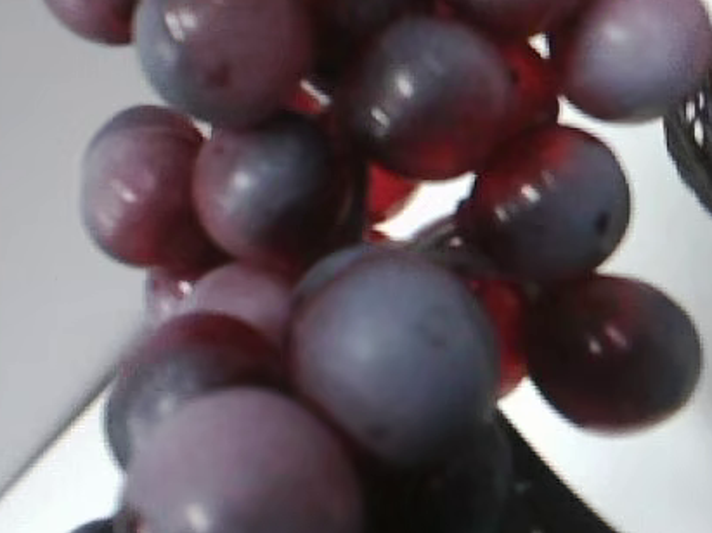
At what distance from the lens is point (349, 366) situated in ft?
0.233

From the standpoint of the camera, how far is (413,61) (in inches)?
3.51

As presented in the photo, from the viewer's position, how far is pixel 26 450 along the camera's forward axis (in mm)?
535

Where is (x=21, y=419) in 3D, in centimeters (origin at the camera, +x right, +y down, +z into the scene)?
(-20.1, 9.2, 51.5)

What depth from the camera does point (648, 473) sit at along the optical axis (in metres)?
0.362

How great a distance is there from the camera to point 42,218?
43.5cm

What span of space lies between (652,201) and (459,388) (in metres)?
0.333

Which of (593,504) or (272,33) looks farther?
(593,504)

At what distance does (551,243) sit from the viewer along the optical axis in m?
0.099

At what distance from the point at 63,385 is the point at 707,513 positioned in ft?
1.175

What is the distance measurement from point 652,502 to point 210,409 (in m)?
0.331

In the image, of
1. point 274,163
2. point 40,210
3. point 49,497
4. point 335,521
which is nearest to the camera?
point 335,521

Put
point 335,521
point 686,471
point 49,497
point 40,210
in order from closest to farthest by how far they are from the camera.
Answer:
point 335,521 < point 686,471 < point 40,210 < point 49,497

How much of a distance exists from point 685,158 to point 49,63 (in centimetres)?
27.6

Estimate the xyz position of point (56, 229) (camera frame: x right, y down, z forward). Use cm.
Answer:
(-15.8, -2.0, 44.5)

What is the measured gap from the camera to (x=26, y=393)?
503 mm

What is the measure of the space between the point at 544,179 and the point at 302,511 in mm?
50

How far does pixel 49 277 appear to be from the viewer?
0.459 meters

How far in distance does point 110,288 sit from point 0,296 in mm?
63

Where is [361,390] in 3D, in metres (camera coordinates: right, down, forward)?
(0.000, 0.010, 0.071)

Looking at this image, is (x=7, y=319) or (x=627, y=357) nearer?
(x=627, y=357)

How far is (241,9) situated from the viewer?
0.083 meters
